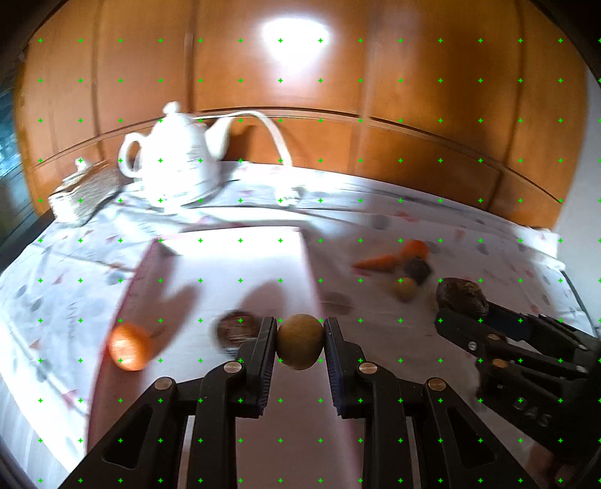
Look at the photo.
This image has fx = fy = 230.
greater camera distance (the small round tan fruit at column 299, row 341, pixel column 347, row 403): the small round tan fruit at column 299, row 341
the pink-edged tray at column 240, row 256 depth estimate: 27 cm
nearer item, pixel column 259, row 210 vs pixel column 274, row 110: pixel column 259, row 210
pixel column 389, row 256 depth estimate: 28 cm
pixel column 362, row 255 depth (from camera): 30 cm
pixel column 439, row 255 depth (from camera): 32 cm
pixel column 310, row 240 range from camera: 31 cm
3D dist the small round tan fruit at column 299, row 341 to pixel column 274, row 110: 46 cm
